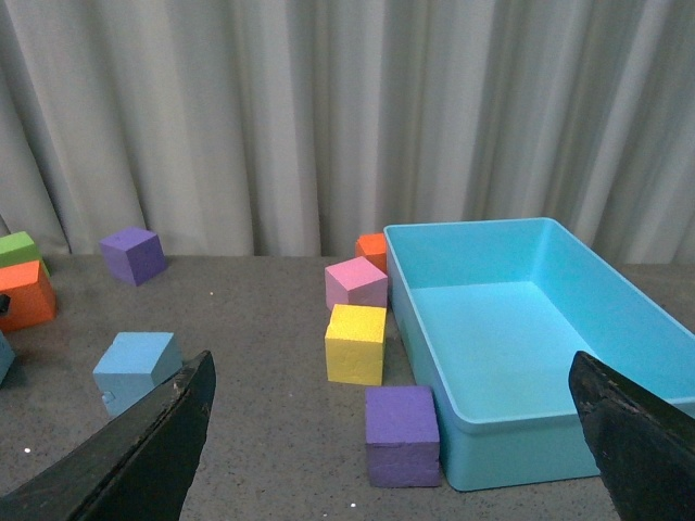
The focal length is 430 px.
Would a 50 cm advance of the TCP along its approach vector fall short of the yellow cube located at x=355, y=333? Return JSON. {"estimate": false}
